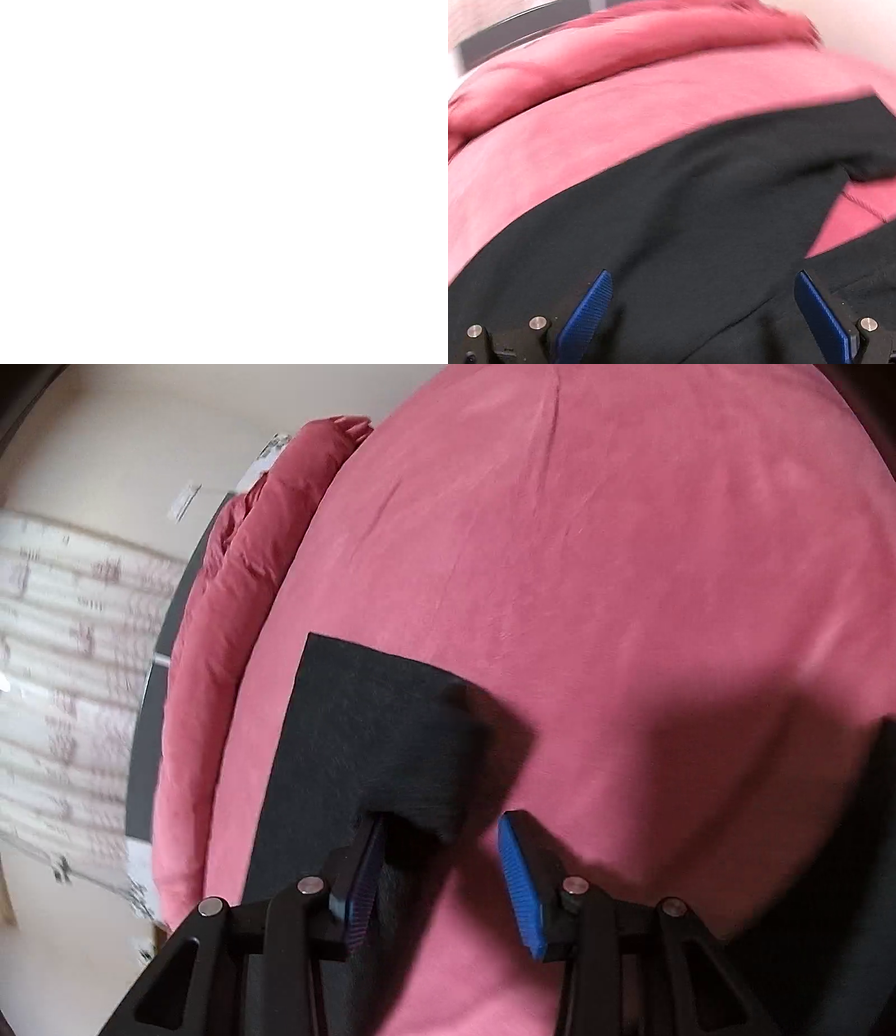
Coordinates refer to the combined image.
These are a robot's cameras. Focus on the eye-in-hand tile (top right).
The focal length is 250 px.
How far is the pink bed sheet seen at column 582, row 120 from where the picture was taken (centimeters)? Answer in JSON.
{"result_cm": 43.5}

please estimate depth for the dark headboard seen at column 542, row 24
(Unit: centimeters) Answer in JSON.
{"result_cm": 117.4}

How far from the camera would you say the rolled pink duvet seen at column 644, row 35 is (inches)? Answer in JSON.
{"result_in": 26.2}

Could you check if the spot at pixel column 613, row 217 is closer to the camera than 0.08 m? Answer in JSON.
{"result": false}

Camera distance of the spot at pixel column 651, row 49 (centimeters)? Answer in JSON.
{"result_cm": 68.7}

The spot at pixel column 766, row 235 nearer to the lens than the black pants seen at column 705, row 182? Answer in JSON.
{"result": true}

